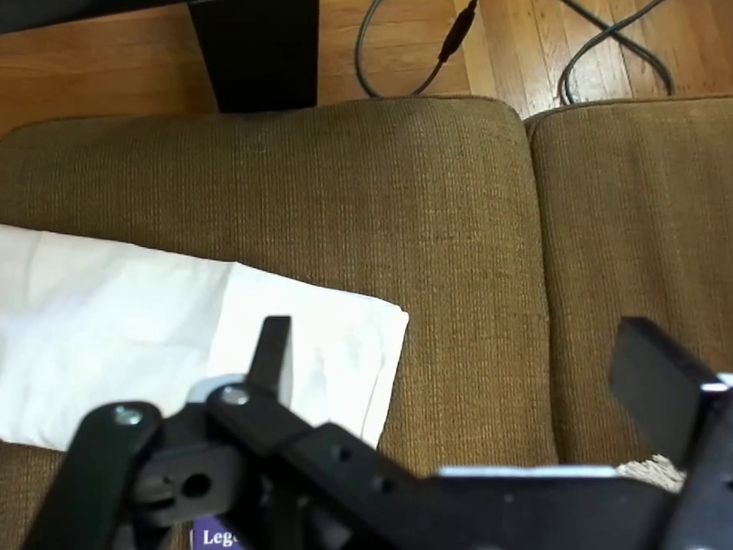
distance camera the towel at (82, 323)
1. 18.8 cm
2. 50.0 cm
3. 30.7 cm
2
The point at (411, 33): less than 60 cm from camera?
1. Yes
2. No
2
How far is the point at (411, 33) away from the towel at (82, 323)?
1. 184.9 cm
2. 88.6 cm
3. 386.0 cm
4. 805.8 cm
2
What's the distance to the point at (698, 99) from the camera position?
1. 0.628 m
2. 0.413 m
1
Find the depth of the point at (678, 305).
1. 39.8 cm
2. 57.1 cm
2
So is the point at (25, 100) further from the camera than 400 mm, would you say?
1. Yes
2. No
1
